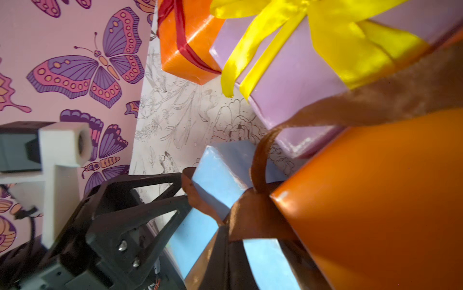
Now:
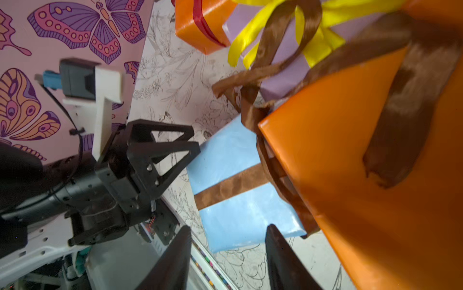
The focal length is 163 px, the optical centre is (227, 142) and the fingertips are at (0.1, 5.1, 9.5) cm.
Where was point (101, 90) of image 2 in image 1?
[49, 156]
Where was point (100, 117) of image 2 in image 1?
[51, 191]
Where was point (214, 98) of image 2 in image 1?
[215, 134]
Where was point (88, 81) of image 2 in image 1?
[30, 149]
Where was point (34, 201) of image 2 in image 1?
out of view
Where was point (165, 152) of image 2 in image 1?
[143, 220]
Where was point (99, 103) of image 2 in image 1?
[48, 174]
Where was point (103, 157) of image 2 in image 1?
[57, 245]
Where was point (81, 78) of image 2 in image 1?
[20, 147]
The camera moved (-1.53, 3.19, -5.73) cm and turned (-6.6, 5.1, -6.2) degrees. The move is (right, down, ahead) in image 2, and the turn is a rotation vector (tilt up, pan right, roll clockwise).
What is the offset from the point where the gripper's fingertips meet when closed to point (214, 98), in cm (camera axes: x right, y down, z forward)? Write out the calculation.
Match in image 1: (215, 134)
Lens distortion: small, but non-square pixels can throw off triangulation
Depth by eye ≈ 31.5 cm
Right of the camera ≈ -2.4 cm
Down from the camera ≈ -7.8 cm
From the fingertips = (right, down, depth) - fingertips = (-2.4, -7.8, 31.5) - (0.1, 5.1, 9.5) = (-2.5, -12.9, 22.0) cm
Between the fingers? no
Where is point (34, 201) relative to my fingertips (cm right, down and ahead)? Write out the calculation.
Match in image 1: out of view, so can't triangulate
Depth by eye ≈ 15.8 cm
Right of the camera ≈ -18.7 cm
Down from the camera ≈ 5.4 cm
From the fingertips = (right, down, depth) - fingertips = (-18.7, 5.4, 15.8) - (0.1, 5.1, 9.5) = (-18.8, 0.3, 6.3) cm
Between the fingers? no
